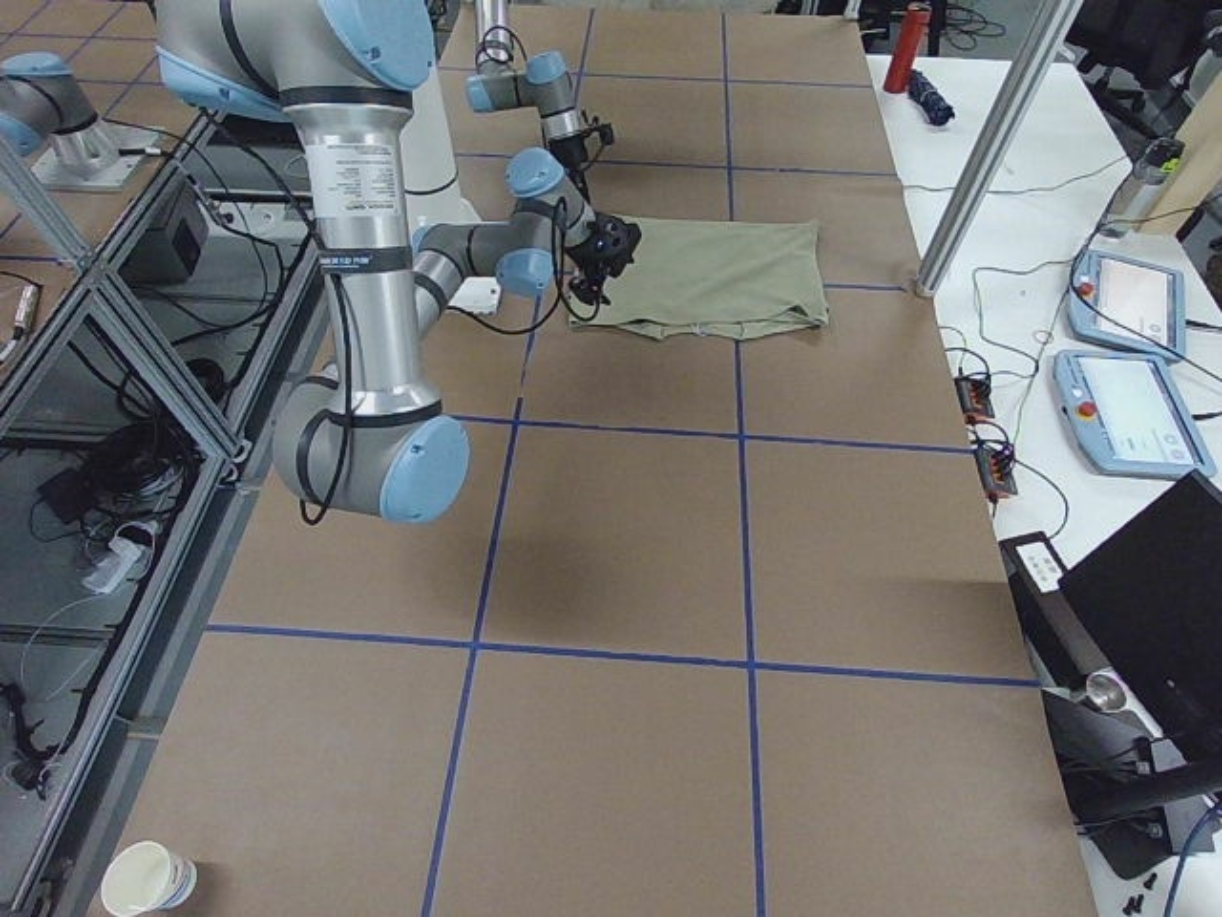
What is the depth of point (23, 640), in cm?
175.8
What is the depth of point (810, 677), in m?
0.994
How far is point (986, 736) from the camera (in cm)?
94.8
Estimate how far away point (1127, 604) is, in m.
0.910
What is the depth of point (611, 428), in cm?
124.1
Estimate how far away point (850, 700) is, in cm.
97.7
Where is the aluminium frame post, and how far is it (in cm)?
(1051, 29), 101.2 cm
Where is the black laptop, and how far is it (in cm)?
(1148, 597), 87.5 cm
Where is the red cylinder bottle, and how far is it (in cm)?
(911, 29), 195.4 cm
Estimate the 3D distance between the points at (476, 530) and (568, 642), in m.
0.239
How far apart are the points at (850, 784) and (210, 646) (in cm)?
90.6
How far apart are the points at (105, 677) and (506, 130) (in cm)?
165.6
